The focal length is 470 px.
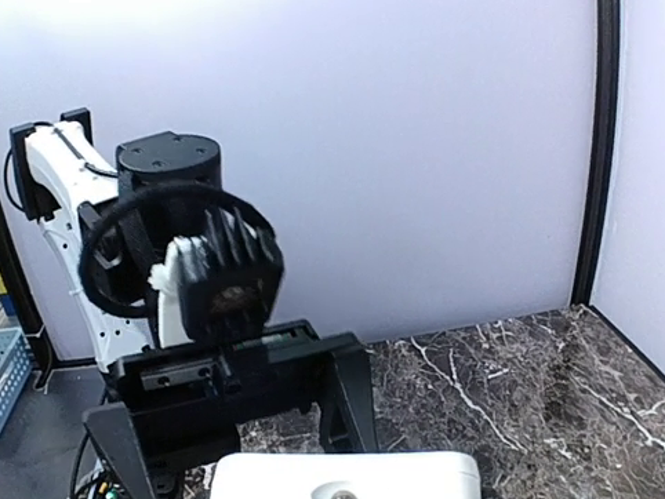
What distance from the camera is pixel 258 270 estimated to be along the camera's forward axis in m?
0.16

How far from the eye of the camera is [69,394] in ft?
2.19

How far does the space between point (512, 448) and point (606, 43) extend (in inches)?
25.77

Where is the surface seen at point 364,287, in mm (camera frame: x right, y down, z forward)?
(53, 62, 775)

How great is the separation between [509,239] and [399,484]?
77.2 centimetres

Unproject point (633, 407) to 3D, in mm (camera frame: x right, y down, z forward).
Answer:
(429, 220, 550)

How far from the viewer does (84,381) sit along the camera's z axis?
0.70 meters

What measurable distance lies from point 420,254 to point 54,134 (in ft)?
1.87

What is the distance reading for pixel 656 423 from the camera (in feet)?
1.68

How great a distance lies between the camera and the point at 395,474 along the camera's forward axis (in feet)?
0.27

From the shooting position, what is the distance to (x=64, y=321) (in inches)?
28.37

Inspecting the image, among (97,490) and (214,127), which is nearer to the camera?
(97,490)

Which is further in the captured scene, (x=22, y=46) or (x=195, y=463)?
(x=22, y=46)

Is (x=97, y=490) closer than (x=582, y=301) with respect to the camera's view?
Yes

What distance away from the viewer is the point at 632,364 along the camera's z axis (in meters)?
0.63

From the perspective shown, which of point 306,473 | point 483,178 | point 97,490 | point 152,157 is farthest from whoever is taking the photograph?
point 483,178

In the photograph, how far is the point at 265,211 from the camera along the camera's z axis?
0.70m

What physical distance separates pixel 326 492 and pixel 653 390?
0.70 m

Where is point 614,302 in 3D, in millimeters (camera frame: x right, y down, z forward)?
(518, 92, 759)

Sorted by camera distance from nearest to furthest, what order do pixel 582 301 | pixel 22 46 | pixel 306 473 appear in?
pixel 306 473, pixel 22 46, pixel 582 301

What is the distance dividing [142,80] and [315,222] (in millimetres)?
334

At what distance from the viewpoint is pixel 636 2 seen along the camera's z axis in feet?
1.90

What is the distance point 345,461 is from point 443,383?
60.9 cm
